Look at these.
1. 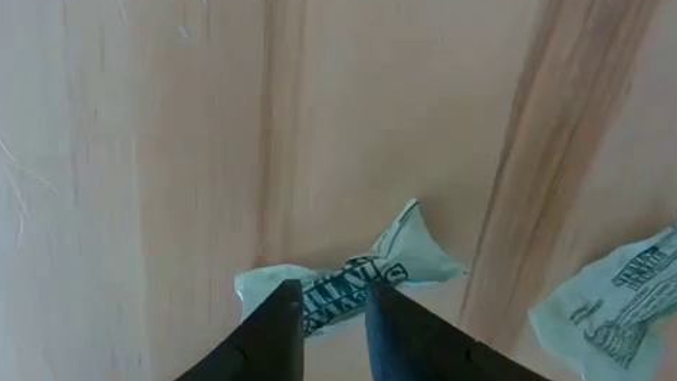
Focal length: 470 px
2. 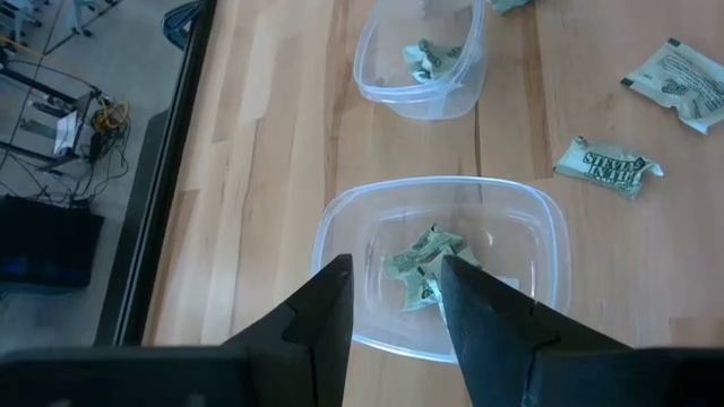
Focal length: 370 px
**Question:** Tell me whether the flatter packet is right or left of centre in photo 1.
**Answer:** right

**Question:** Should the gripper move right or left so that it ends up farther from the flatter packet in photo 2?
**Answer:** left

